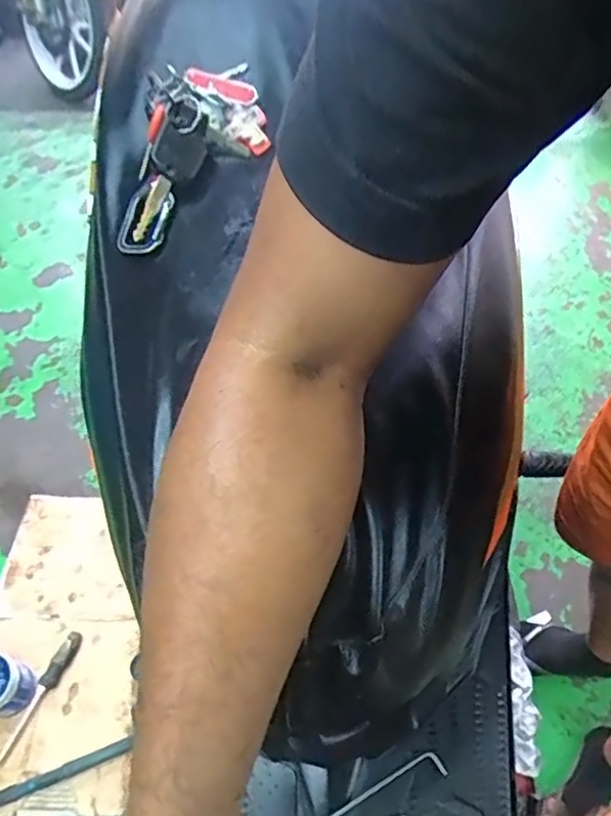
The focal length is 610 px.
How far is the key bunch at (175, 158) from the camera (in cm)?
43.5
